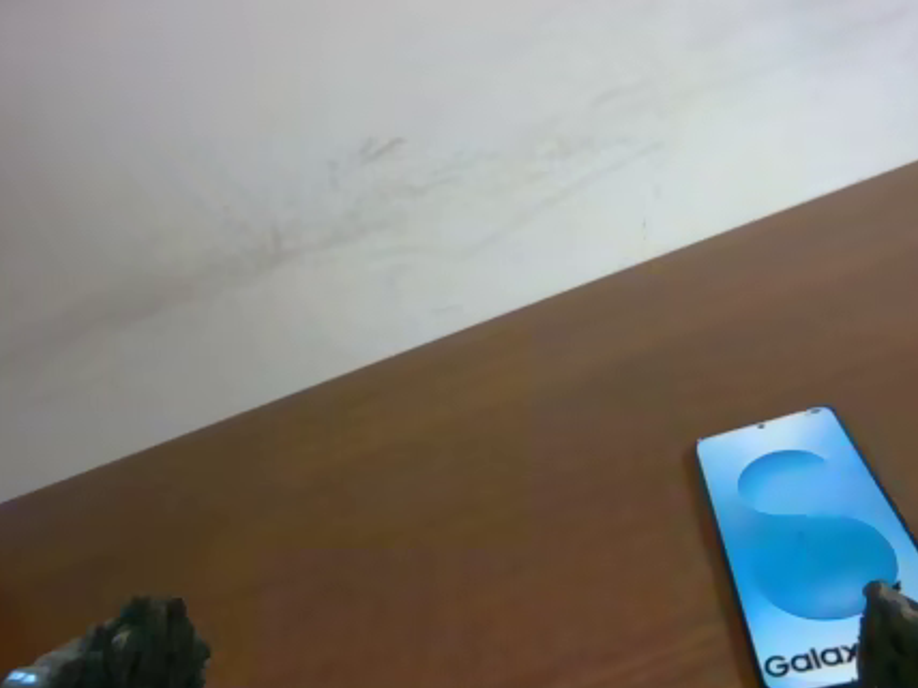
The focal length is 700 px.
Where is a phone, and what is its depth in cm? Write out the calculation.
Position in the image: (811, 524)
Endpoints: (733, 579), (909, 530)
Size in pixels = √((909 - 733)² + (579 - 530)²) = 183 px
Actual size ≈ 7.4 cm
Distance from the camera = focal length · actual size / size in pixels = 700 · 7.4 / 183 = 28.3 cm
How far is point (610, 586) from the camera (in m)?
0.321
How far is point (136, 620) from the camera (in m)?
0.082
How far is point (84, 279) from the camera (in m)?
0.574
